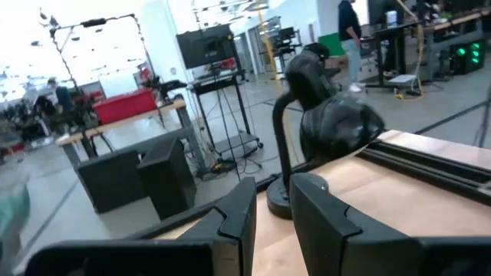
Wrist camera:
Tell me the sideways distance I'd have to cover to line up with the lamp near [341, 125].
Estimate: 12.1 cm to the right.

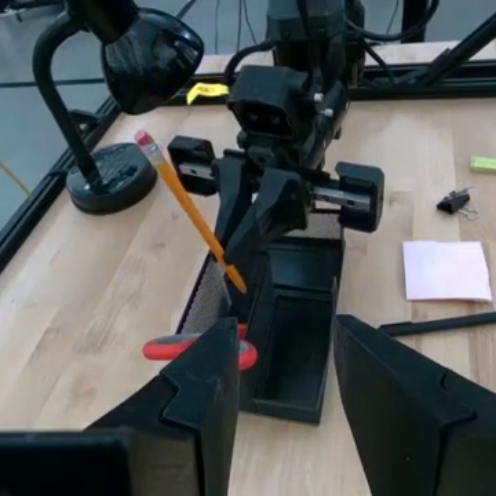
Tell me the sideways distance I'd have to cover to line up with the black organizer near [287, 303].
Estimate: 3.3 cm to the right.

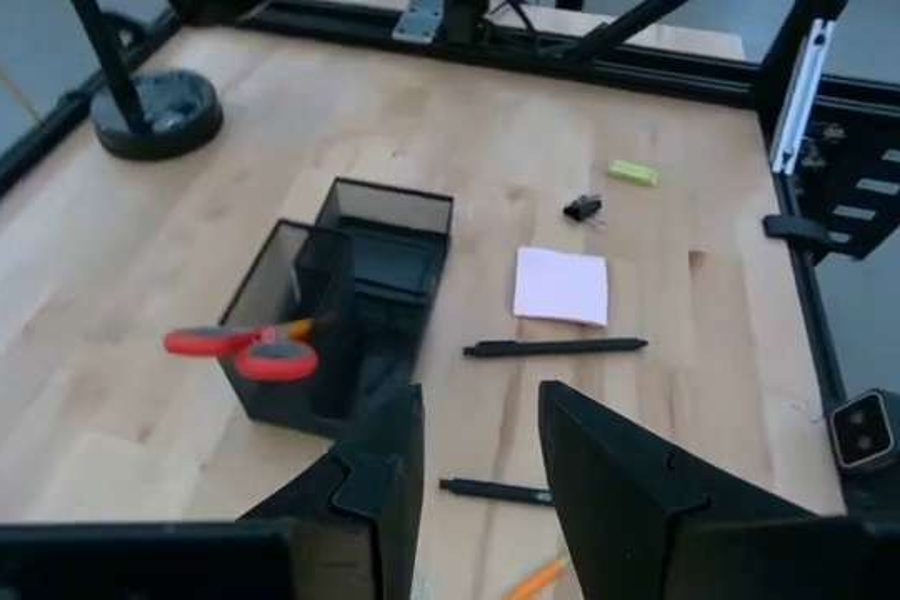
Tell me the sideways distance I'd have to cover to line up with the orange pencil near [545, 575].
Estimate: 6.1 cm to the right.

